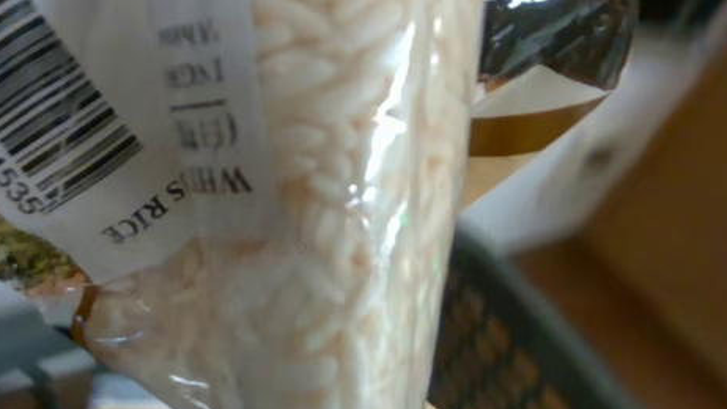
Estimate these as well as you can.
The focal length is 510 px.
The camera is separated from the surface at [603, 214] by 986 mm.
The camera is separated from the surface at [598, 343] by 857 mm.
The camera is separated from the surface at [641, 217] by 926 mm.
